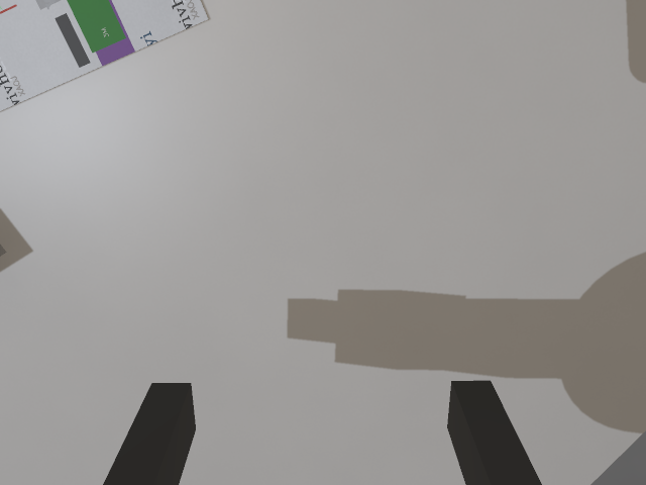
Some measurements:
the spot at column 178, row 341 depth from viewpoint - 199mm
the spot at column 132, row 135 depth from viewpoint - 178mm
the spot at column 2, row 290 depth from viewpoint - 196mm
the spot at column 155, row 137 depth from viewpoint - 178mm
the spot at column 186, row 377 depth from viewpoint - 204mm
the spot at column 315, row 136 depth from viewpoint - 176mm
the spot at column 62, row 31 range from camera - 169mm
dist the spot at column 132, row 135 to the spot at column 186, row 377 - 89mm
